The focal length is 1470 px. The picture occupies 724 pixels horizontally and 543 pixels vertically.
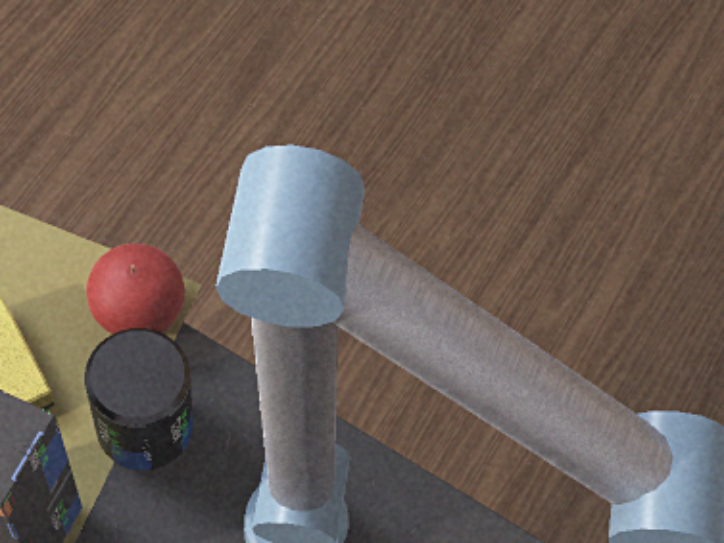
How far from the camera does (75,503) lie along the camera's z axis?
1.078 m

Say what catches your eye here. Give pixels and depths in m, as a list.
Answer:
- can [141, 398]: 1.030 m

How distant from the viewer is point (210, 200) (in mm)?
2212

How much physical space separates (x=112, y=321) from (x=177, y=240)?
3.492 feet

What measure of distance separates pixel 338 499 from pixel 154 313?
0.716 feet

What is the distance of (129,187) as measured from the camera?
7.249 feet

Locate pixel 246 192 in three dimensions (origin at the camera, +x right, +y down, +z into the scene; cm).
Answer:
(-5.2, -3.6, 67.0)

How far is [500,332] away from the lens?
0.704 metres

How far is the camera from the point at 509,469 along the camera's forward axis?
2.068 meters

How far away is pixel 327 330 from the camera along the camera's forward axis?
0.740 meters

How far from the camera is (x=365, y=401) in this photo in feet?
6.867

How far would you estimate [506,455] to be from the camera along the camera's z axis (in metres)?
2.076

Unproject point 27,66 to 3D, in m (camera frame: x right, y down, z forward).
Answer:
(-0.513, -0.315, 2.285)

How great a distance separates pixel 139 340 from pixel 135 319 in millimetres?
70
